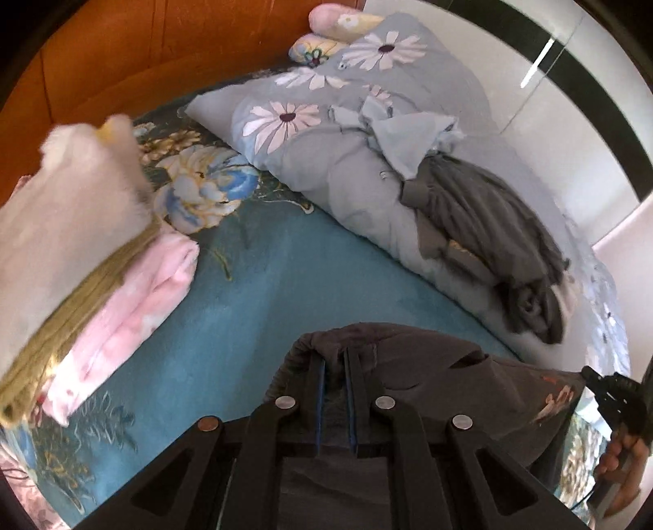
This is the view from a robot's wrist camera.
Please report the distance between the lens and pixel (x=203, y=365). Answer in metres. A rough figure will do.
The depth is 0.23 m.
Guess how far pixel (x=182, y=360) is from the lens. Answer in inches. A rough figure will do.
Around 9 in.
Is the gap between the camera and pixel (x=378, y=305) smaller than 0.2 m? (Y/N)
N
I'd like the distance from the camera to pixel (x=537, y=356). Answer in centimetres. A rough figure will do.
I'd estimate 32 cm.
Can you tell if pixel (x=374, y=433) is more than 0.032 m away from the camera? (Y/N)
Y
